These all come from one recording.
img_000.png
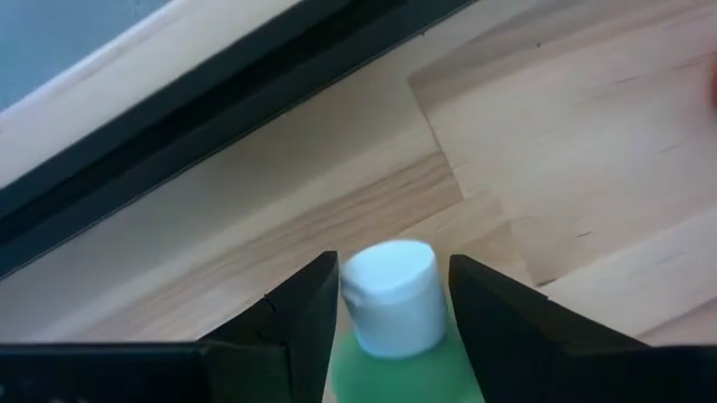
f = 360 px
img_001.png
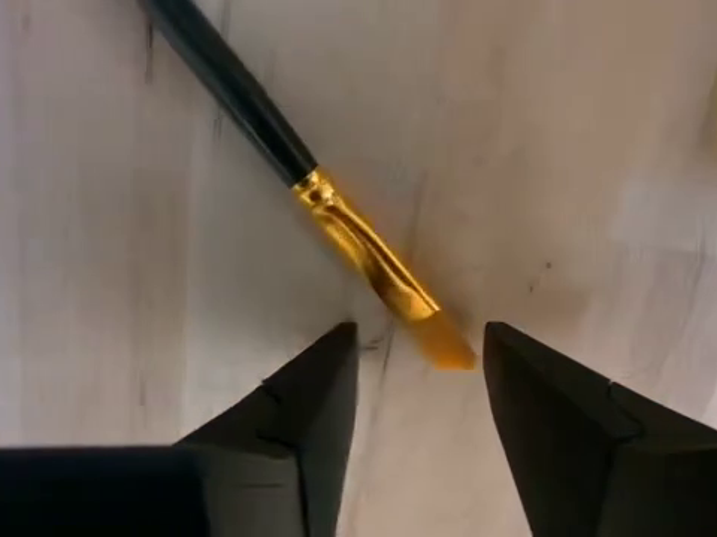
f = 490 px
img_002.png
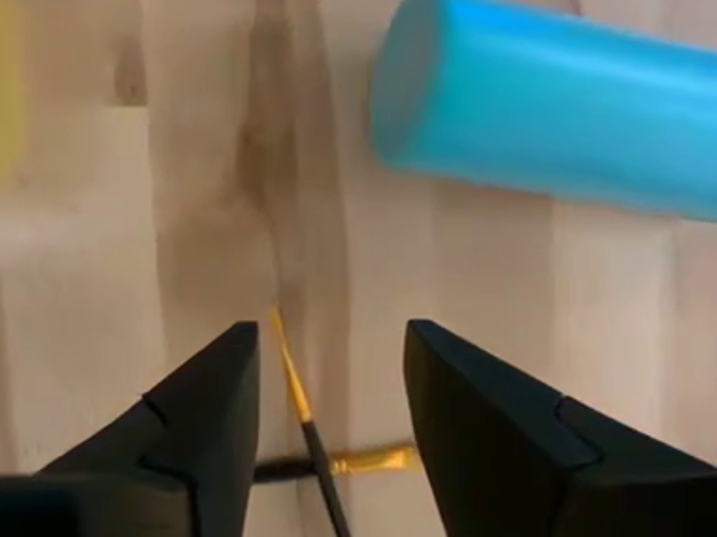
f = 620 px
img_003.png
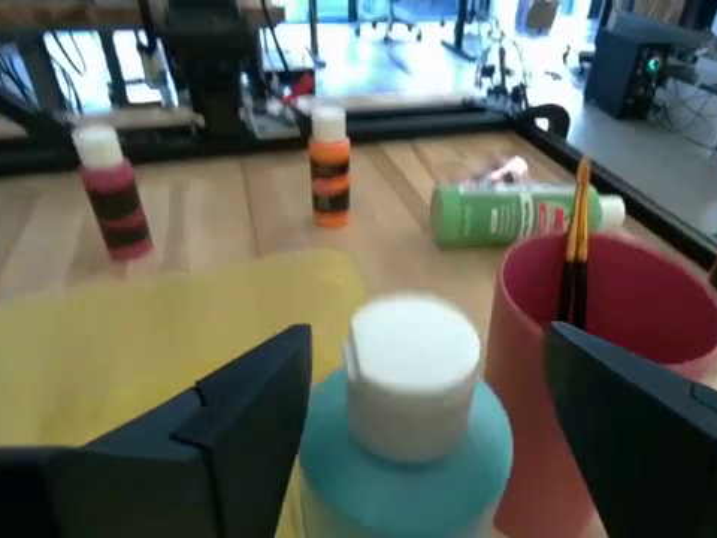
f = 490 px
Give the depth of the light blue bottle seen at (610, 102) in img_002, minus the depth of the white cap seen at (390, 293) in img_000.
47 millimeters
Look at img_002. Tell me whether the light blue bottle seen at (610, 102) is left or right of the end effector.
right
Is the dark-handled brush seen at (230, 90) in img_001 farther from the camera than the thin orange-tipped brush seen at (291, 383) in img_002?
no
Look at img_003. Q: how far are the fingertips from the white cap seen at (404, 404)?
26 millimeters
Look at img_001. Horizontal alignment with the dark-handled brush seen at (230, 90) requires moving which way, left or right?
left
